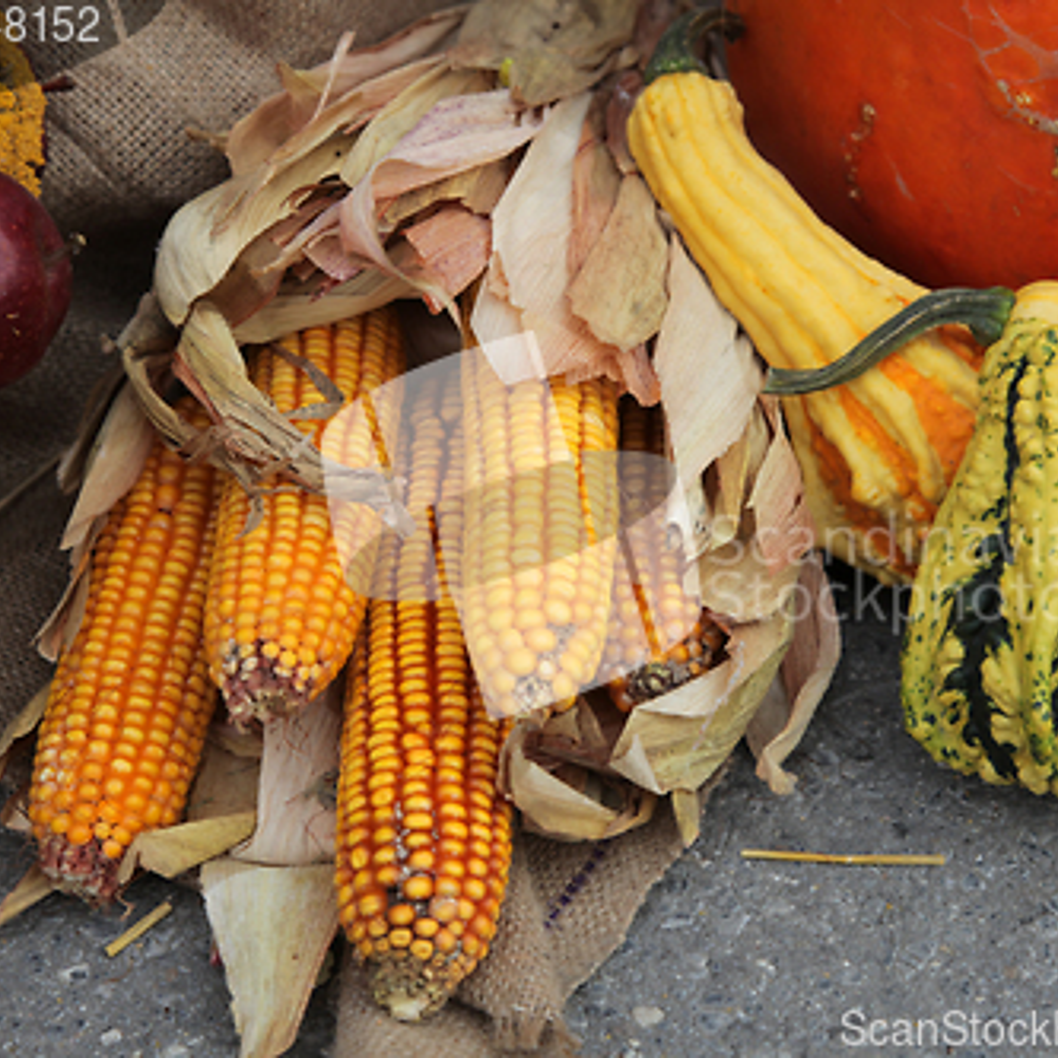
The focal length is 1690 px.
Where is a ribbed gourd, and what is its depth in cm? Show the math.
Position in the image: (811, 316)
Edges: (659, 49), (932, 519)
Size in pixels = √((932 − 659)² + (519 − 49)²) = 544 px
Physical size ≈ 15.9 cm
Depth = focal length × physical size ÷ size in pixels = 1690 × 15.9 ÷ 544 = 49.4 cm
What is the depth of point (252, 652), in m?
0.419
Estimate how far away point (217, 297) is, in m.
0.489
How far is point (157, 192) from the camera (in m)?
0.547
